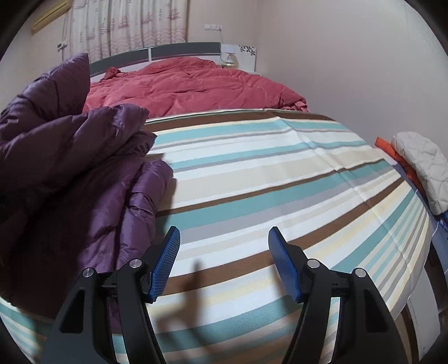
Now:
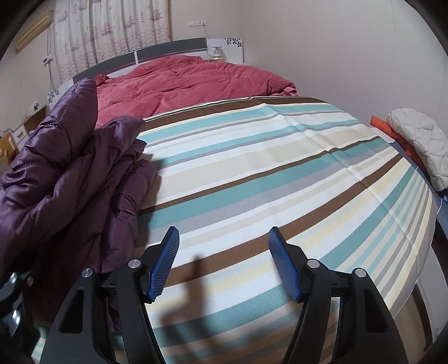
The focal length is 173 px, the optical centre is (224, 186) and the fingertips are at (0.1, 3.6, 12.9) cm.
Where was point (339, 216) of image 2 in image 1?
[345, 233]
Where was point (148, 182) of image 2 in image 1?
[165, 183]
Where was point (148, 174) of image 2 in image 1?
[165, 175]
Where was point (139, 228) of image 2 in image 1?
[156, 230]
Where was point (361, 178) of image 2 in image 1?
[365, 199]
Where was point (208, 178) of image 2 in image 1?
[225, 187]
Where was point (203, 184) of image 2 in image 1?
[221, 192]
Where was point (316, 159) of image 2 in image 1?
[326, 177]
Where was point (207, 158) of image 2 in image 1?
[224, 166]
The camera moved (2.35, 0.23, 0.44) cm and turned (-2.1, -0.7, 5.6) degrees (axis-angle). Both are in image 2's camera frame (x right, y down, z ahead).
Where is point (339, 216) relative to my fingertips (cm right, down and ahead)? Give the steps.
Same point in image 1: (345, 233)
Lens distortion: too large to triangulate
Depth: about 16.0 cm
Right of the camera: about 12.9 cm
Down from the camera: about 3.4 cm
From the fingertips = (right, down, depth) - fingertips = (12.9, 3.4, 16.0) - (0.1, 3.6, 12.9) = (12.8, -0.2, 3.1) cm
Would closing now pinch that exact spot? no
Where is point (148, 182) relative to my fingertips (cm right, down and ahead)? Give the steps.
Same point in image 1: (165, 183)
Lens distortion: too large to triangulate
Depth: about 19.2 cm
Right of the camera: about -9.0 cm
Down from the camera: about -0.6 cm
From the fingertips = (right, down, depth) - fingertips = (-9.0, -0.6, 19.2) - (0.1, 3.6, 12.9) = (-9.1, -4.2, 6.3) cm
Would closing now pinch that exact spot? no
